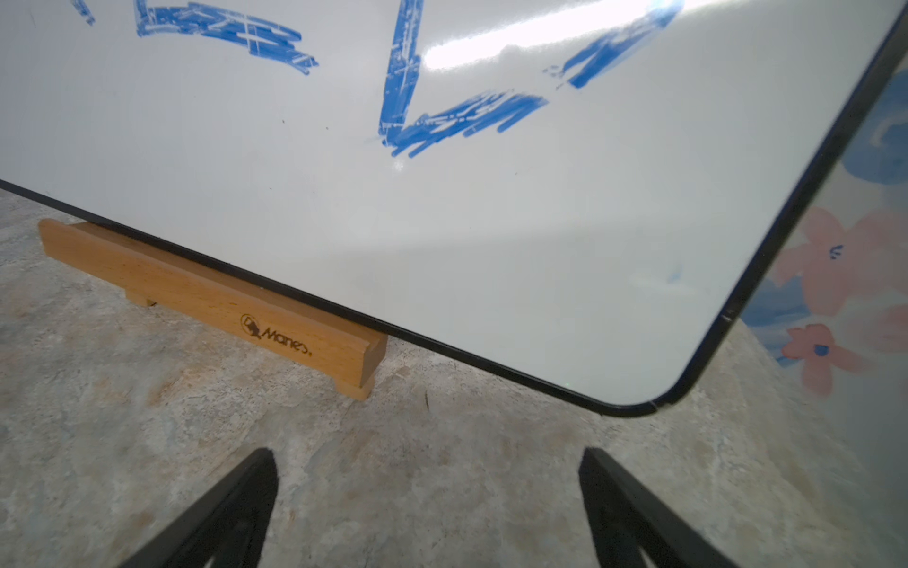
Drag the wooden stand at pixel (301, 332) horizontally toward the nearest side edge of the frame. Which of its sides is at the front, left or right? left
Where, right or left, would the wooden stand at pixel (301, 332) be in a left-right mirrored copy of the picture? right
